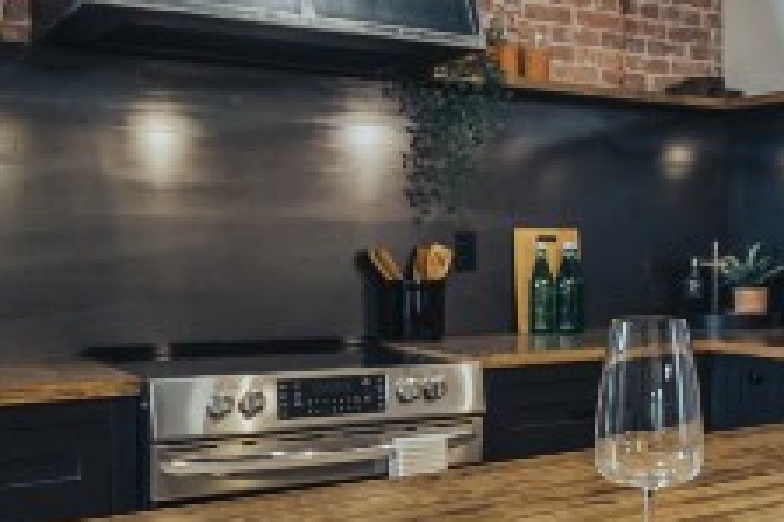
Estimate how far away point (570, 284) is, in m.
3.510
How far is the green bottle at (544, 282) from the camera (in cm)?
352.8
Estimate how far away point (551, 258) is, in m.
3.566
